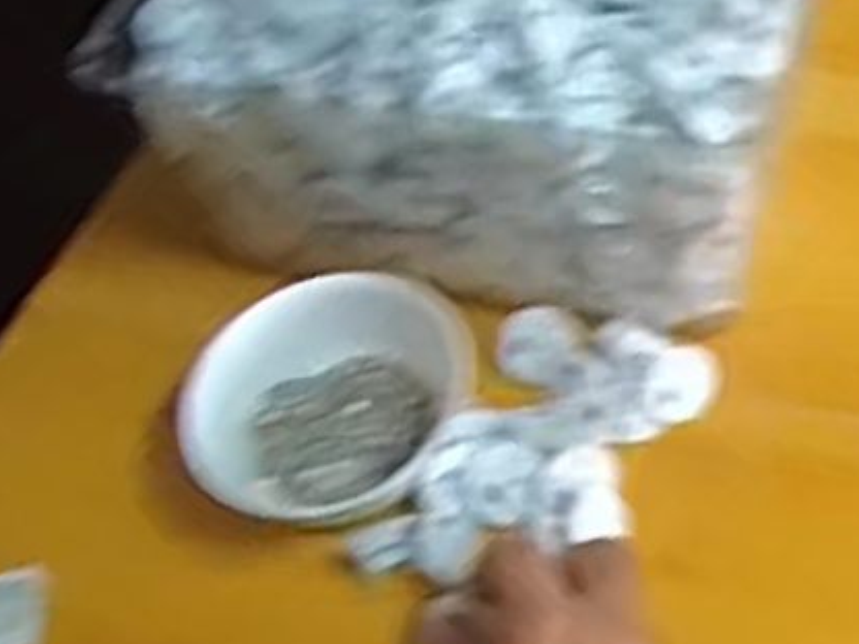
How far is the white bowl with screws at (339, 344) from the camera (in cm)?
62.6
